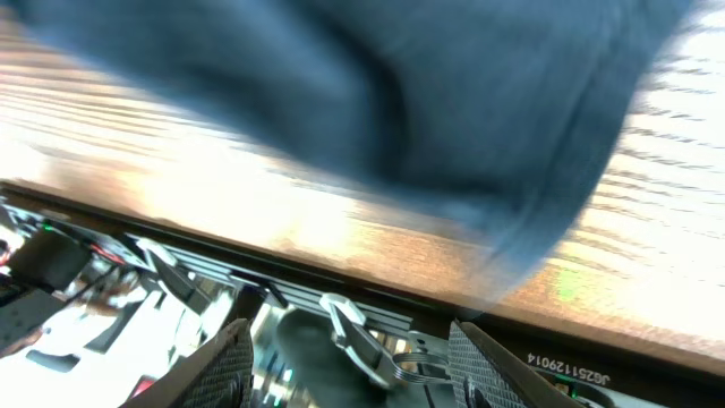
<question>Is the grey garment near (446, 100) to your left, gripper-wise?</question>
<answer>no</answer>
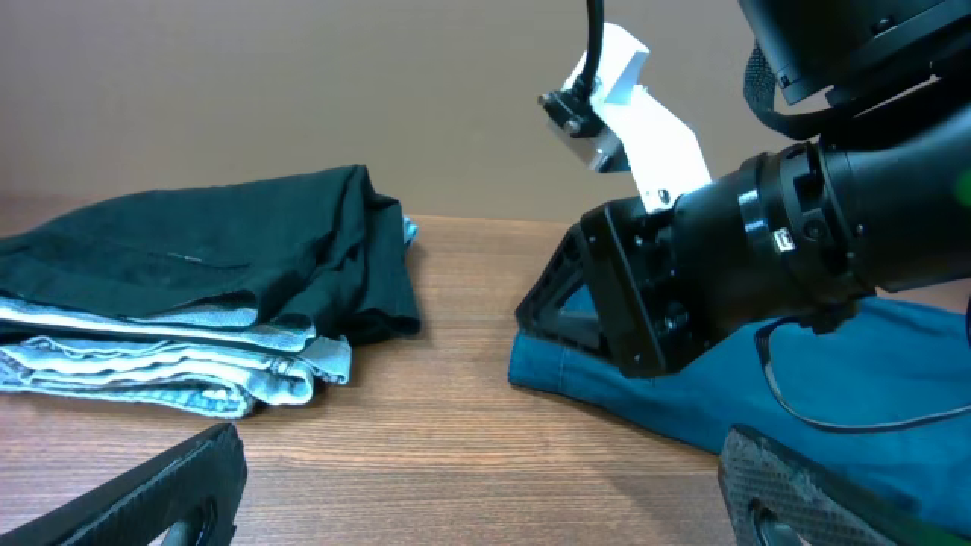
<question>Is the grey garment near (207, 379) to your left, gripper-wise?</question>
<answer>yes</answer>
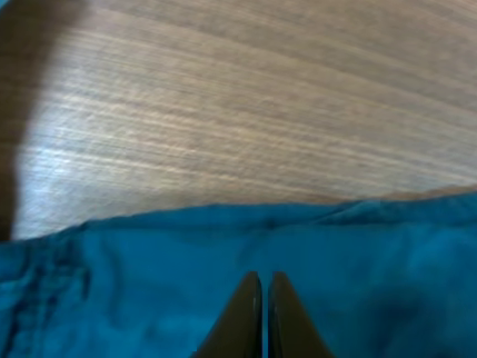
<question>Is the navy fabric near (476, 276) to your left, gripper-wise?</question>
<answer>no</answer>
